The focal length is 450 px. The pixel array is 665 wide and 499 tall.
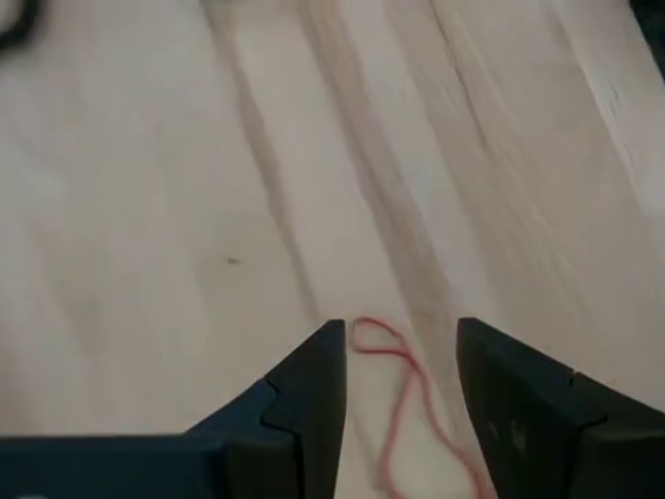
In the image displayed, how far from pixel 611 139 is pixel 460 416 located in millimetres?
170

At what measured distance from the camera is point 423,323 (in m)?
0.22

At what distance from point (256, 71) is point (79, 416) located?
0.625 feet

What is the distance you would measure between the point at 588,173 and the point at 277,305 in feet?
0.59

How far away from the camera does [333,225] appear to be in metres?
0.23

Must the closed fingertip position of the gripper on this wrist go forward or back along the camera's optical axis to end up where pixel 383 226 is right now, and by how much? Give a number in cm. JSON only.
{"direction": "forward", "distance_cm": 12.0}

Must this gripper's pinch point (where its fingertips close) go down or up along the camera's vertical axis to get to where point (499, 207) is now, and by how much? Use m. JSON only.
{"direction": "up", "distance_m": 0.042}

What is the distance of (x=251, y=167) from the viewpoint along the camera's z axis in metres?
0.23

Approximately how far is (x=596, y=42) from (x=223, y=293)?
0.808ft

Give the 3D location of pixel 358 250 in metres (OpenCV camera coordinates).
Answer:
(0.013, 0.000, 0.227)

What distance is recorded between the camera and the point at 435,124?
23.6cm

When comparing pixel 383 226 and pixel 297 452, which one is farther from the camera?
pixel 383 226

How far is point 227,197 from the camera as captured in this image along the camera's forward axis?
22.9 centimetres

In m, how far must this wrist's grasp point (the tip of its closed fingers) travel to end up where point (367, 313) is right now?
0.11

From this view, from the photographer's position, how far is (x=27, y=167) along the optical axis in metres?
0.23

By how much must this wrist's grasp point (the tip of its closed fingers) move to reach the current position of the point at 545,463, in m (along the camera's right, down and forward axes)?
(0.015, 0.012, -0.045)

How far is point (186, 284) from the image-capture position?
0.22 meters

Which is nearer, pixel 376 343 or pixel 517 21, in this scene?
pixel 376 343

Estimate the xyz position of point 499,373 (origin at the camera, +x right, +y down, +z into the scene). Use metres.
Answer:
(0.030, 0.022, 0.078)

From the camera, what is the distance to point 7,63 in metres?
0.24

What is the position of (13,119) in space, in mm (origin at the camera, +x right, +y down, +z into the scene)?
(-160, -65, 233)

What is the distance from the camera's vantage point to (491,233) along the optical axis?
0.751 feet

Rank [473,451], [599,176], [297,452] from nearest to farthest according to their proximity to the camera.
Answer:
[297,452] → [473,451] → [599,176]

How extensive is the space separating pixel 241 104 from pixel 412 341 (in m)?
0.15

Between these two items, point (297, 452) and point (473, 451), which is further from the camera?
point (473, 451)

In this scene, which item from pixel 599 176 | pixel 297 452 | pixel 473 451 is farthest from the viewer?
pixel 599 176

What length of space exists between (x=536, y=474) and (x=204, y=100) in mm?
225
